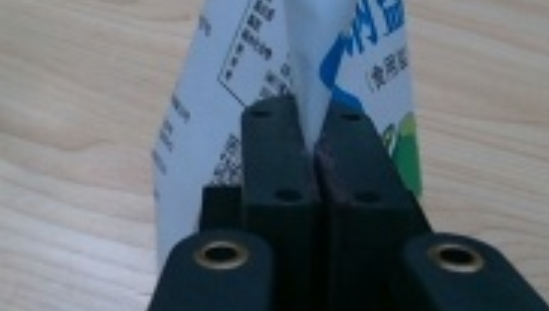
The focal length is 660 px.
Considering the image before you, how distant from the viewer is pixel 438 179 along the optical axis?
0.263m

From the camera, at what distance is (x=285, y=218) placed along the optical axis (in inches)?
3.10

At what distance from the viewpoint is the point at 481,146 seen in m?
0.278

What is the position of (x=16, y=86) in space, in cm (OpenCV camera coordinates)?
(-11.6, -3.1, 28.9)

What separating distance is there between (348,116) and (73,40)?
0.792 ft

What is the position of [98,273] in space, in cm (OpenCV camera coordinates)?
(-6.0, 4.0, 22.2)

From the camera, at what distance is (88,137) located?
268mm

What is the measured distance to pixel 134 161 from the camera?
0.855 ft

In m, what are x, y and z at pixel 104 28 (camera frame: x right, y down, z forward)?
(-0.086, -0.064, 0.323)

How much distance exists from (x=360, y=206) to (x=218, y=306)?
0.023 metres

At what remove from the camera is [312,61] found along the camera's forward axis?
9.3 centimetres

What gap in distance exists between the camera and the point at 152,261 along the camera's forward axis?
0.227 metres

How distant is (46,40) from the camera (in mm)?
314

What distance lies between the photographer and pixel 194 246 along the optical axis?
0.074 meters

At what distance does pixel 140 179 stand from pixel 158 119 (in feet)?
0.117

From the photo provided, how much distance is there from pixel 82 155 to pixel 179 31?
0.094 m
